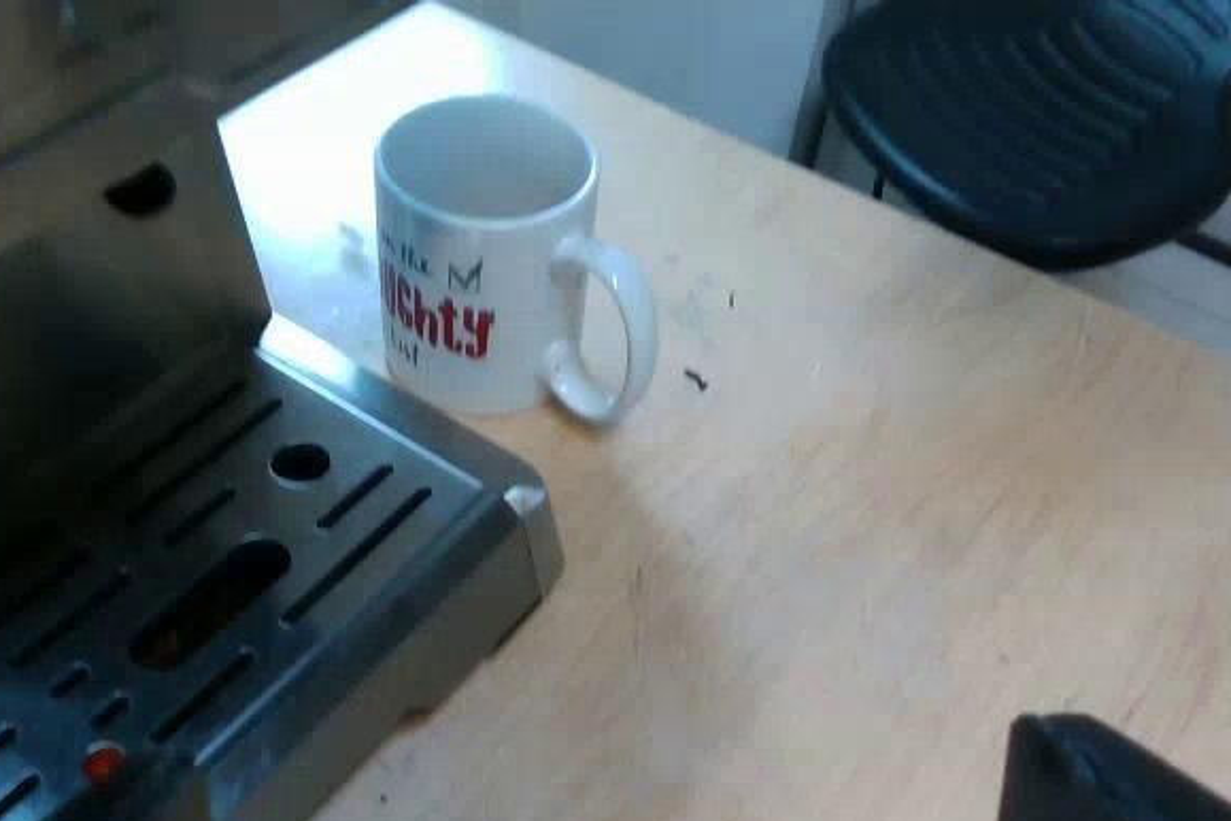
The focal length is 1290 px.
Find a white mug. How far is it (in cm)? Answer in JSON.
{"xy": [487, 181], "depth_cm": 50.3}
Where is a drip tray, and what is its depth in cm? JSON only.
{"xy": [302, 554], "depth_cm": 38.4}
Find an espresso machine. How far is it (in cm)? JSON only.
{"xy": [179, 562], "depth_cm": 38.0}
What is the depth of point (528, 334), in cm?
47.7
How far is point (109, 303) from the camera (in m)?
0.386
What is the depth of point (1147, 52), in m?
1.192
